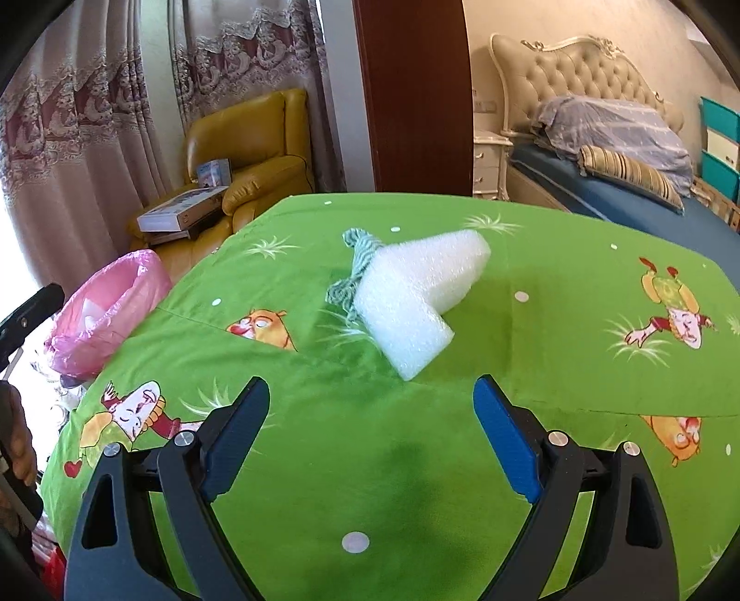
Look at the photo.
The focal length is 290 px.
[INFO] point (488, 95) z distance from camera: 132.9 cm
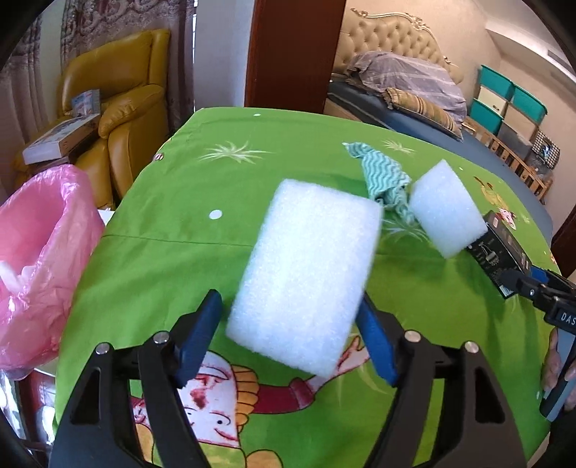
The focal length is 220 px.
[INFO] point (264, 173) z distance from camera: 20.5 cm
